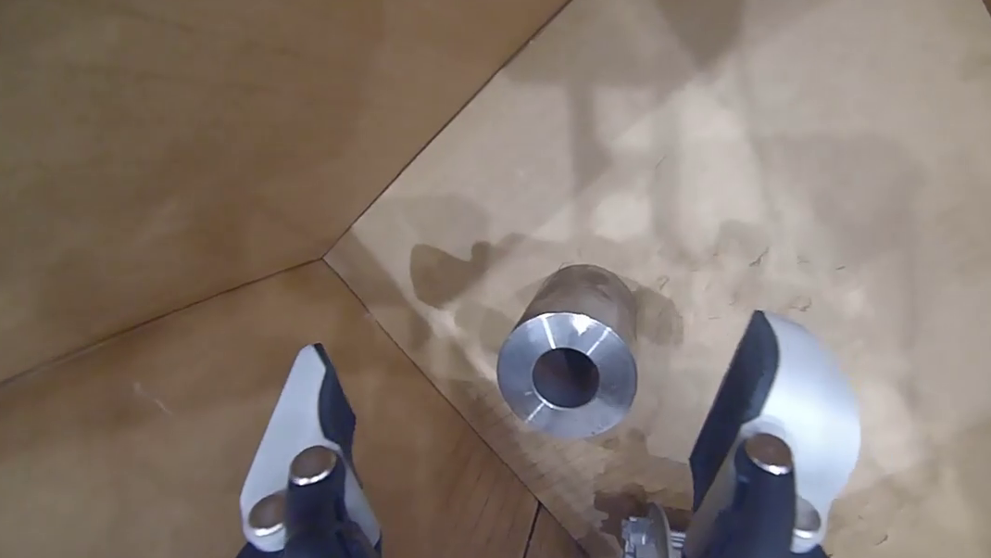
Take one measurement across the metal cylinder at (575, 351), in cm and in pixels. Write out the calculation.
Physical size: about 3.6 cm
Opposite edges: (500, 351), (632, 351)
Size in the image = 632 - 500 = 132 px
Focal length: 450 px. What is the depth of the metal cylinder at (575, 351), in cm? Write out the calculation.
Distance = focal length * physical size / size in the image = 450 * 3.6 / 132 = 12.3 cm
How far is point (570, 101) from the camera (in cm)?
14.3
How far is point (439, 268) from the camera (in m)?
0.17
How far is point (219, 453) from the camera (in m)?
0.11
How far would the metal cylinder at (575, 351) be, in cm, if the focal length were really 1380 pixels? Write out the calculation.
Distance = focal length * physical size / size in the image = 1380 * 3.6 / 132 = 37.6 cm
